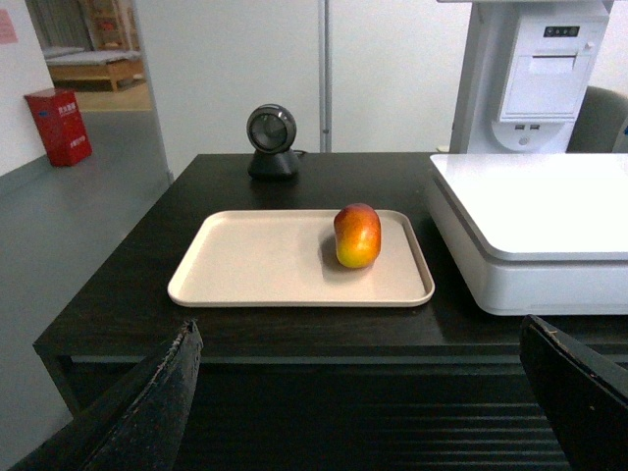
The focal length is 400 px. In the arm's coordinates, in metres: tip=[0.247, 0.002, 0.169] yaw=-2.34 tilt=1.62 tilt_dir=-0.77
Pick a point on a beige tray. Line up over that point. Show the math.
Beige tray: pixel (266, 266)
Going straight down, the gripper lands: below the picture
Offset right in the picture ≈ -0.081 m
Offset up in the picture ≈ 0.351 m
Picture right, in the arm's axes = (cos(yaw), sin(yaw)) = (cos(-2.34), sin(-2.34)) = (-0.696, -0.718)
Picture up, in the arm's axes = (-sin(yaw), cos(yaw)) = (0.718, -0.696)
Move = offset right × picture right + offset up × picture up = -0.081 × (-0.696, -0.718) + 0.351 × (0.718, -0.696) = (0.308, -0.186) m
Target = tip + move = (0.247, 0.002) + (0.308, -0.186) = (0.555, -0.184) m
Length of the move = √(0.308² + (-0.186)²) = 0.360 m
Lined up before moving (within 0.02 m)? 0.360 ≥ 0.02, so no
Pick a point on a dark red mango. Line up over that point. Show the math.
Dark red mango: pixel (358, 236)
Going straight down, the gripper lands: below the picture
Offset right in the picture ≈ 0.033 m
Offset up in the picture ≈ 0.342 m
Picture right, in the arm's axes = (cos(yaw), sin(yaw)) = (cos(-2.34), sin(-2.34)) = (-0.696, -0.718)
Picture up, in the arm's axes = (-sin(yaw), cos(yaw)) = (0.718, -0.696)
Move = offset right × picture right + offset up × picture up = 0.033 × (-0.696, -0.718) + 0.342 × (0.718, -0.696) = (0.223, -0.262) m
Target = tip + move = (0.247, 0.002) + (0.223, -0.262) = (0.470, -0.260) m
Length of the move = √(0.223² + (-0.262)²) = 0.344 m
Lined up before moving (within 0.02 m)? 0.344 ≥ 0.02, so no
